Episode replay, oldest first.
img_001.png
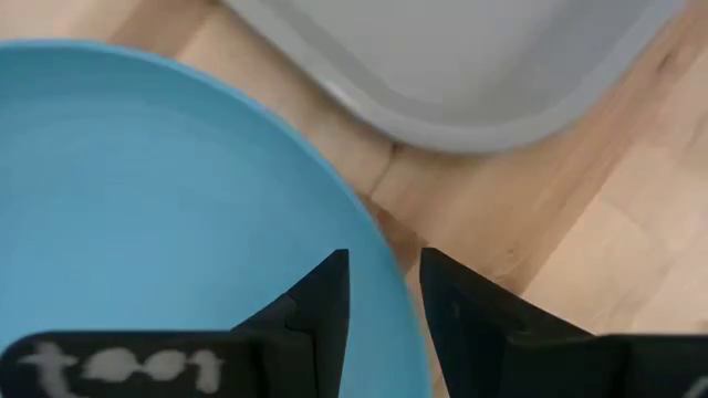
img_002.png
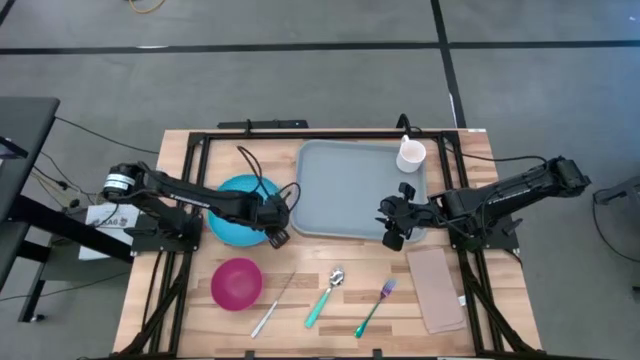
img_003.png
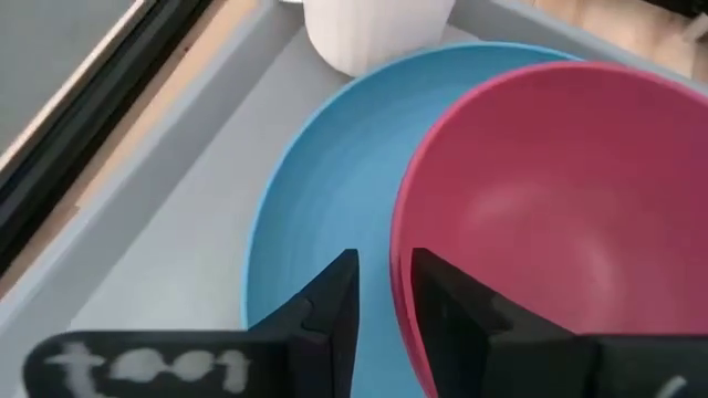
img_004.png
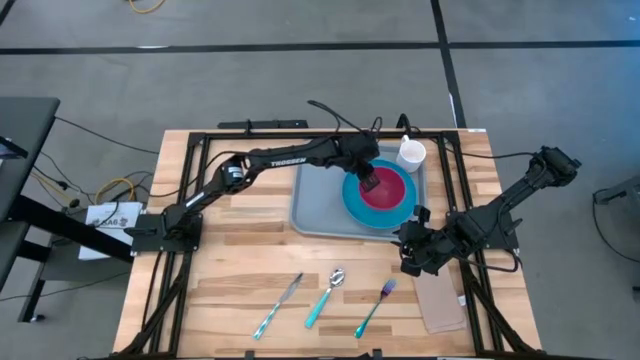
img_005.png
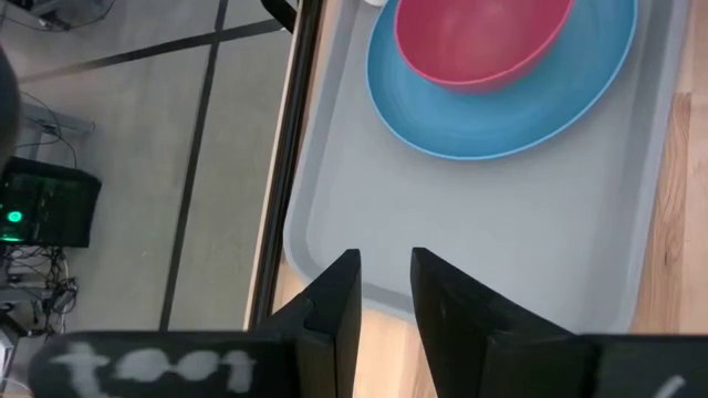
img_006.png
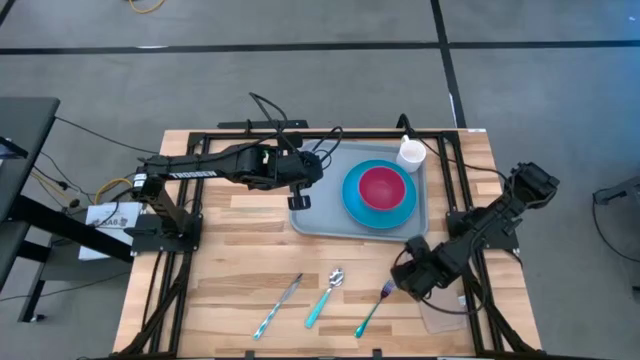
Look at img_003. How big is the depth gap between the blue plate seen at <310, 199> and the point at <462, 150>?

Approx. 0.038 m.

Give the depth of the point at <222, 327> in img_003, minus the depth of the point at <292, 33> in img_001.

0.046 m.

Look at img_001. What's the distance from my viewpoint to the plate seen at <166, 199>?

Approx. 0.142 m.

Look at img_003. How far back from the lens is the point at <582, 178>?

Approx. 0.164 m.

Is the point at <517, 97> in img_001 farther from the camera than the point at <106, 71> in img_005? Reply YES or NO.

NO.

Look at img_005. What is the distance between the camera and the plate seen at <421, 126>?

Approx. 0.394 m.

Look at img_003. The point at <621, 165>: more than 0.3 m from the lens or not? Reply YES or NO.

NO.

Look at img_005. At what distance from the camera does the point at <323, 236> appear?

Approx. 0.447 m.

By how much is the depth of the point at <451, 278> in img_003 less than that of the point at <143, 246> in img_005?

2.109 m.

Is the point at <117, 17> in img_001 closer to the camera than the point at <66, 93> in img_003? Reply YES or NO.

YES.

